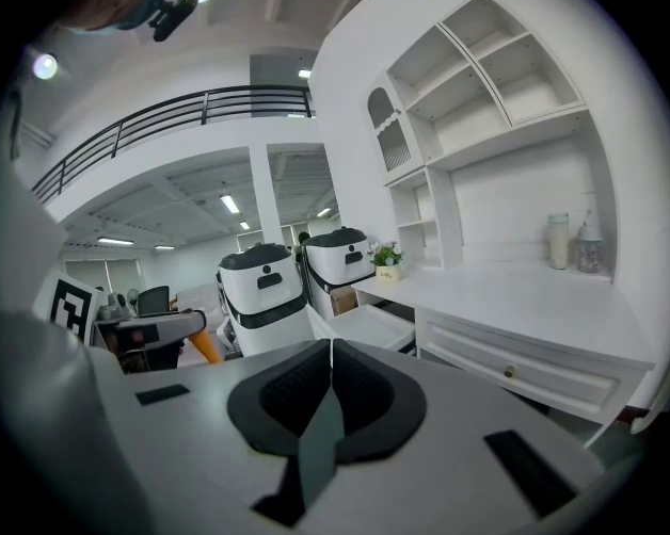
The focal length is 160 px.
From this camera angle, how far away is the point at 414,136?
0.581 metres

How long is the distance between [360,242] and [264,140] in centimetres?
175.5

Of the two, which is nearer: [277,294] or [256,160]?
[277,294]

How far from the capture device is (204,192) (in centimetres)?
251.6

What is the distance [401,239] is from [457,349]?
0.681 metres

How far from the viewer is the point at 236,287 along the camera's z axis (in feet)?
3.011

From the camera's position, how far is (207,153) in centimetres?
135.1

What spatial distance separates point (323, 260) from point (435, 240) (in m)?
0.790

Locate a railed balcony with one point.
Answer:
[174, 111]

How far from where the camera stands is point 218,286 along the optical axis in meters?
1.227

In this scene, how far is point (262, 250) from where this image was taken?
100.0 cm

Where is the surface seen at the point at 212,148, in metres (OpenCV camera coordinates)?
(-1.427, -1.383, 1.346)

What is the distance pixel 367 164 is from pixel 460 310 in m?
1.359

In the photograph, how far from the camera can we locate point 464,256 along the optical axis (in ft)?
2.502

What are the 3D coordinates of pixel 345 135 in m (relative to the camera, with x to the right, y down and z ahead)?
(0.107, -1.373, 1.400)

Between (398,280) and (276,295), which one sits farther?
(276,295)

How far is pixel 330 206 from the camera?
192.35 inches

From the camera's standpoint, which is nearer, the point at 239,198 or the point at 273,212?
the point at 273,212
